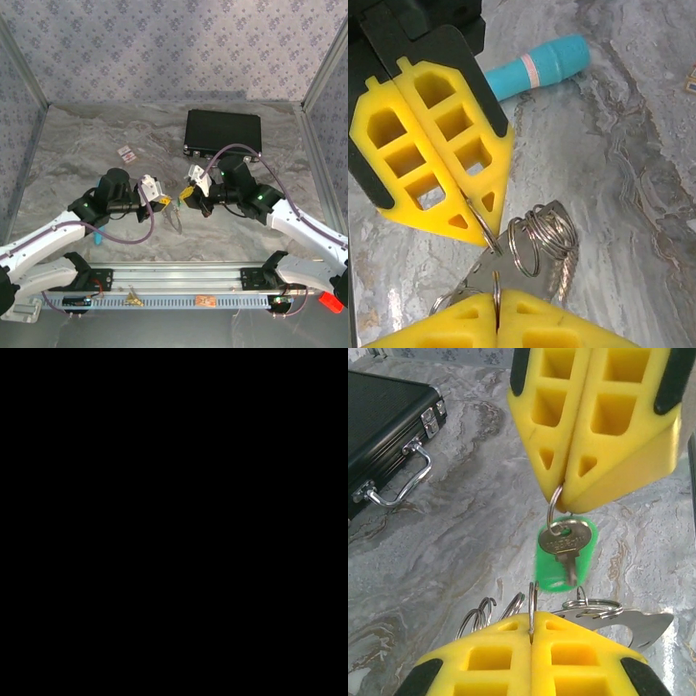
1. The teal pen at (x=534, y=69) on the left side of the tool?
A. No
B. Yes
A.
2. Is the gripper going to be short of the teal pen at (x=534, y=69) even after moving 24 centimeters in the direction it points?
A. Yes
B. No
A.
